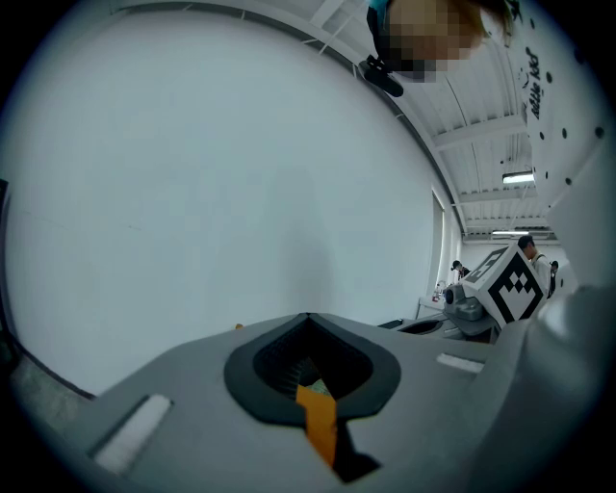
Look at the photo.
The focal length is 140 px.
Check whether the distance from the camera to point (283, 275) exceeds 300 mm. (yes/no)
yes
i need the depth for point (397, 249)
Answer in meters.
I'd estimate 0.993 m.
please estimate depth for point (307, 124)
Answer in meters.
That's 0.605 m.
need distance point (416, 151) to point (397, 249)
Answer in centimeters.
136.3 cm
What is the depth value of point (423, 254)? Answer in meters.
Its depth is about 1.285 m.
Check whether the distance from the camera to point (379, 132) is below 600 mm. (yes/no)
no
